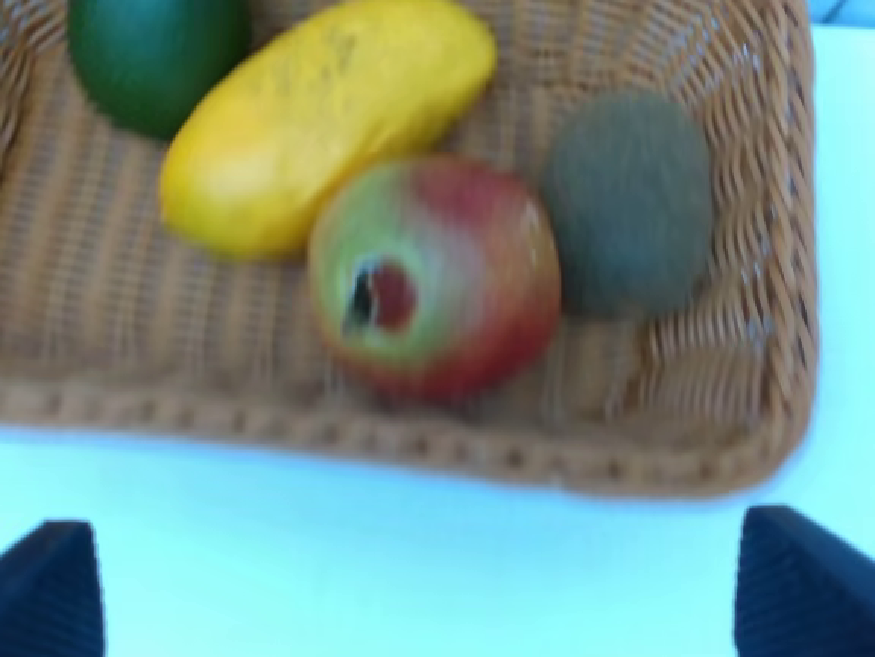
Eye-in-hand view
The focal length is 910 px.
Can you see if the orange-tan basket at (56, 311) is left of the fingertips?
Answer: Yes
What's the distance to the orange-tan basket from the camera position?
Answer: 32 centimetres
